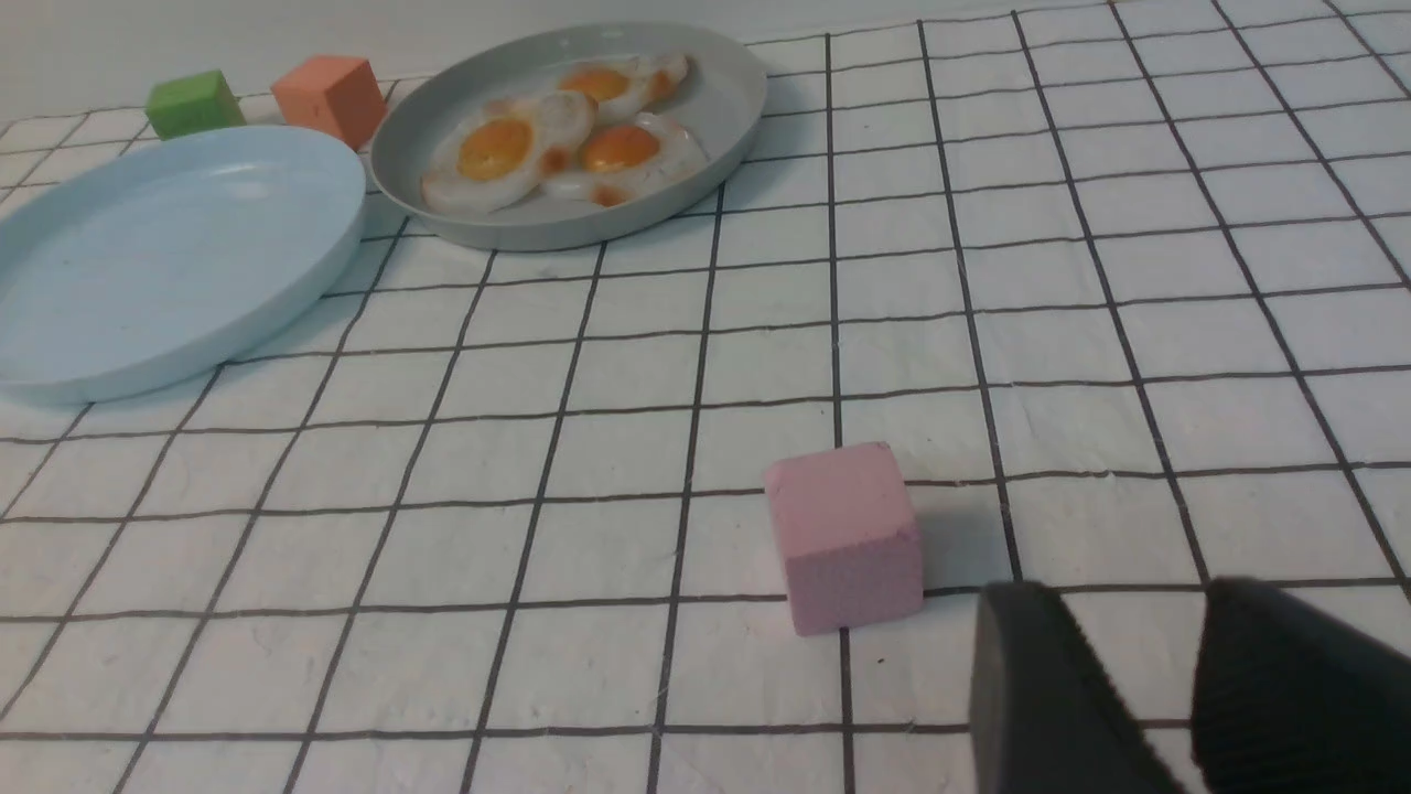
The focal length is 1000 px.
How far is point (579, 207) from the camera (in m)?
0.443
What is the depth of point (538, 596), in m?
0.296
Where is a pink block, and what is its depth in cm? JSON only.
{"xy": [843, 534], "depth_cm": 24.7}
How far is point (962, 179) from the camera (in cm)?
41.7
